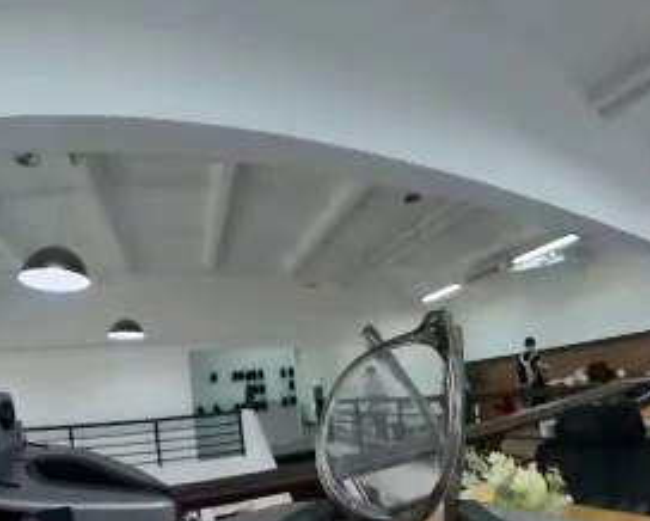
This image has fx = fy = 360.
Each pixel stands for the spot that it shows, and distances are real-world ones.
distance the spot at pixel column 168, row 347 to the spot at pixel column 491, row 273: 5.55 metres
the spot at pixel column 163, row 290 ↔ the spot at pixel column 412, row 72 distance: 5.61 metres
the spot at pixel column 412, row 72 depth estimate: 1.72 metres
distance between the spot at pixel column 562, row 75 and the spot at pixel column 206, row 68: 2.73 metres
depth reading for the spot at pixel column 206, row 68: 1.33 metres
